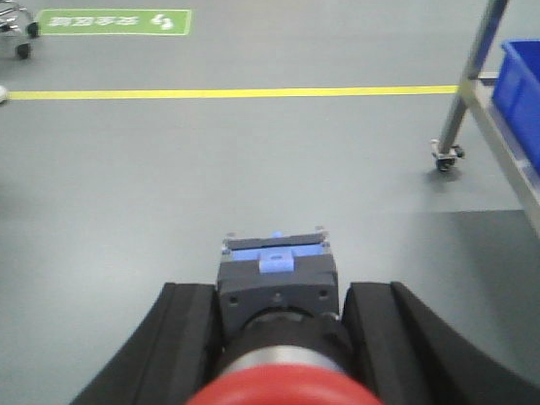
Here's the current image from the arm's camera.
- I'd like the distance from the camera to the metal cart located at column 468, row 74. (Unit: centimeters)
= 137.0
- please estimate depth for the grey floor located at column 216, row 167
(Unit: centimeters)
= 170.1
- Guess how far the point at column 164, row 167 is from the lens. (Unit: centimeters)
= 170.0
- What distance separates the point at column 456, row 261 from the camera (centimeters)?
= 142.9
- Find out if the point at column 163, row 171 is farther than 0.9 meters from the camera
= Yes
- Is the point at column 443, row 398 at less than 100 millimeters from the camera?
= Yes
